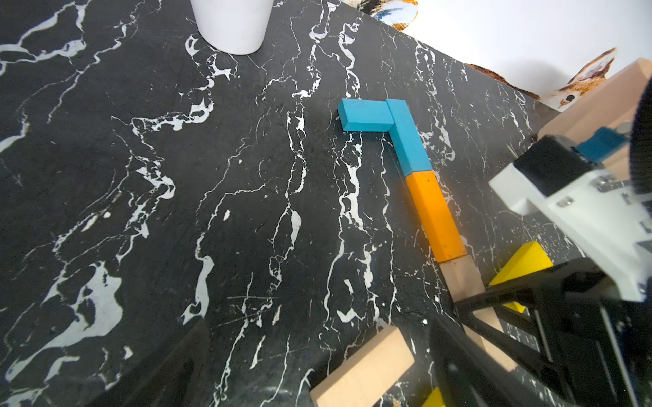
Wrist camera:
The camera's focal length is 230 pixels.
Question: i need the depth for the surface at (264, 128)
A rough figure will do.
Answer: ~22 cm

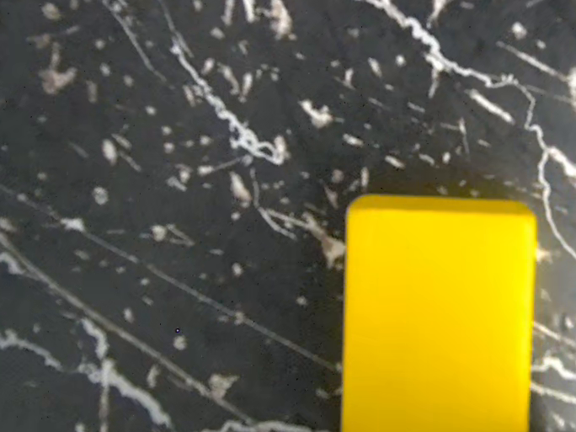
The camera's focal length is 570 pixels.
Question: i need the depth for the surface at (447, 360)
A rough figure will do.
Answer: ~8 cm

